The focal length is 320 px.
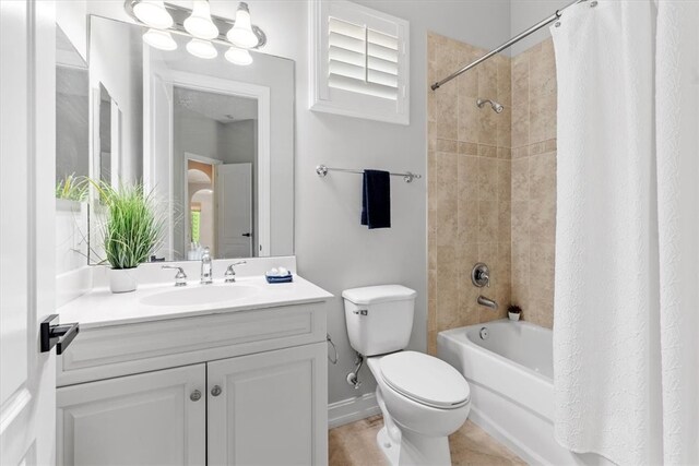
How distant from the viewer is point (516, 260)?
2.30 m

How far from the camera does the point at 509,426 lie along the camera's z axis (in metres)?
1.62

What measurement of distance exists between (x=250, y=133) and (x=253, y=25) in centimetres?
52

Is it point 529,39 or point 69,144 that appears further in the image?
point 529,39

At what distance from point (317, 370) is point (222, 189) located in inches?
37.2

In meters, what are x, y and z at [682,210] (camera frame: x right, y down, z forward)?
(0.99, -0.07, 0.96)

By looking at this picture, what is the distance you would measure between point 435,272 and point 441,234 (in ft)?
0.81

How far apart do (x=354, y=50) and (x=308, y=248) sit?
112 cm

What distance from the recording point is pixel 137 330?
964mm

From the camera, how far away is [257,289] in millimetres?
1367

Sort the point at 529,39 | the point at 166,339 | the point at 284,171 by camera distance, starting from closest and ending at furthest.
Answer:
the point at 166,339 < the point at 284,171 < the point at 529,39

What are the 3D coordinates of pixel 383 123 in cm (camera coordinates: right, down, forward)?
(20, -64, 190)

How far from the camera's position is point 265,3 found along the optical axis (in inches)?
62.9

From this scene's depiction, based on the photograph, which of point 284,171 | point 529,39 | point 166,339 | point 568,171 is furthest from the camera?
point 529,39

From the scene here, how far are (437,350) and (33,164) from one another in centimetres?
204

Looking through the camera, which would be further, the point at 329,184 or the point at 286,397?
the point at 329,184

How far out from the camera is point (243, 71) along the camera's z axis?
1.58m

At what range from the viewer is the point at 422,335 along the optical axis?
2.02 meters

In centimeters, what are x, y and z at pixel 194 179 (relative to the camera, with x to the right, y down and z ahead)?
(-72, -25, 151)

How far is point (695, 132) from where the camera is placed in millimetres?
972

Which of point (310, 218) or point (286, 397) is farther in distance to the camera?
point (310, 218)

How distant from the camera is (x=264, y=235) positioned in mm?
1636

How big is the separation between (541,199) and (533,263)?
1.41 feet
